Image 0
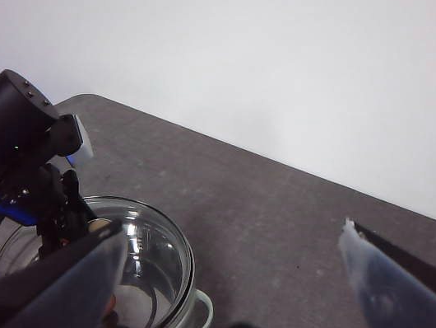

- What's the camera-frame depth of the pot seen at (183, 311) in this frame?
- 18.2 inches
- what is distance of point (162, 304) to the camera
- 22.5 inches
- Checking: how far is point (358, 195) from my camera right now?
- 33.9 inches
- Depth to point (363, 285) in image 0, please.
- 4.5 inches
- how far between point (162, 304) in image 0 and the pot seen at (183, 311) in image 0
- 4.8 inches
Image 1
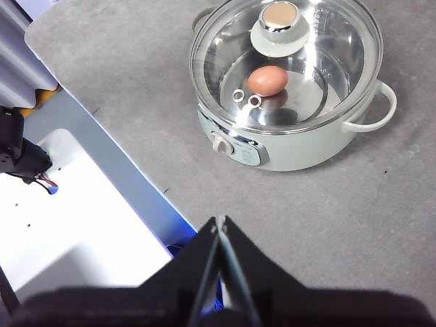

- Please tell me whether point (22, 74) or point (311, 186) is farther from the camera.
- point (22, 74)
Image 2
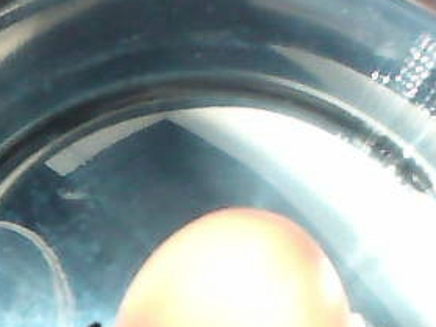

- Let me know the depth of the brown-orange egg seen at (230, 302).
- 4.4 inches
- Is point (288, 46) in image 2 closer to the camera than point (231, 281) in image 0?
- yes
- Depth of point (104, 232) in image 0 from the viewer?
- 4.5 inches
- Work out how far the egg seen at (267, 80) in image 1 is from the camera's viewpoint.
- 16.9 inches
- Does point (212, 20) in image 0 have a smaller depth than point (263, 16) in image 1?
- no
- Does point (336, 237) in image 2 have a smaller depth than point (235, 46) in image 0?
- yes
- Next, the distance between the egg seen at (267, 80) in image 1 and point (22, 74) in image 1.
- 62.7 inches
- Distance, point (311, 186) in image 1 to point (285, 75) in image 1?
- 6.5 inches
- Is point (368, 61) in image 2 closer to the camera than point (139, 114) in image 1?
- yes
